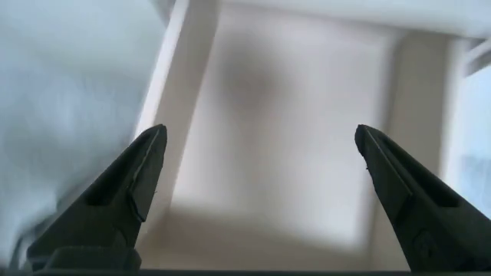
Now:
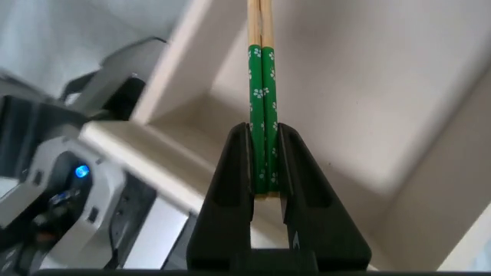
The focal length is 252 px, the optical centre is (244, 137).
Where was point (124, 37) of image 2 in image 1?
[81, 167]
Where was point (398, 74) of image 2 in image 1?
[329, 142]
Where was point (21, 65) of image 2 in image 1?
out of view
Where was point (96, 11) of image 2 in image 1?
[49, 151]
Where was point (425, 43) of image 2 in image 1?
[338, 113]
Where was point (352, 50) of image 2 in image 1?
[286, 134]
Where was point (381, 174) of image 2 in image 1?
[353, 232]
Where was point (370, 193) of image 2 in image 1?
[352, 254]
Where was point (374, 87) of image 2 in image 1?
[315, 158]
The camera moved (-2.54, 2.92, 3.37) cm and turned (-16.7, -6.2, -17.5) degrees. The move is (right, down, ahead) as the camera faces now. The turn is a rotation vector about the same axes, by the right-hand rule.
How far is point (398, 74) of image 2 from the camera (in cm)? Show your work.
In image 1: (329, 142)
Lens distortion: small
Without the rotation = (329, 142) rotated by (16.7, 6.2, 17.5) degrees = (368, 99)
Parallax in x = 368 - 398 = -30 px
Pixels from centre = 368 - 244 = 124 px
Depth = (focal length * move right - pixels from centre * move ahead) / parallax = (252 * (-2.54) - 124 * 3.37) / (-30) = (-640.08 - 417.88) / (-30) = -1057.96 / (-30) = 35.3 cm
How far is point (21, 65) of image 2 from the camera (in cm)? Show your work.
In image 1: out of view, so can't triangulate
Estimated depth ≈ 95.2 cm
